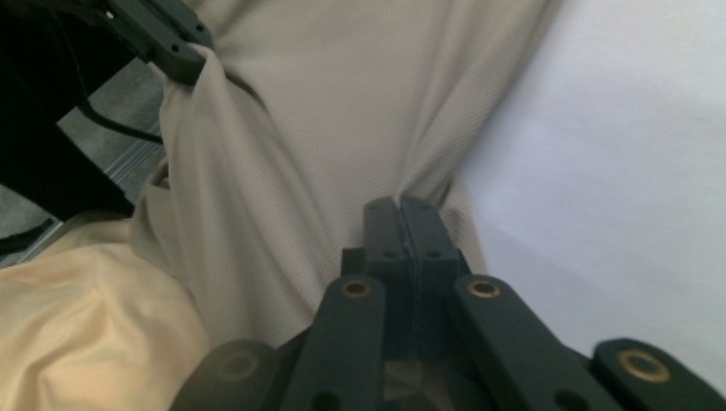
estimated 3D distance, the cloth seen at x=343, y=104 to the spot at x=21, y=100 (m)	0.355
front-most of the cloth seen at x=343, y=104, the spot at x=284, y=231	spot at x=284, y=231
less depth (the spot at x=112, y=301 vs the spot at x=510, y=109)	spot at x=510, y=109
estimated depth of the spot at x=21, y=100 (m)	0.327
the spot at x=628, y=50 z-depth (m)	0.130
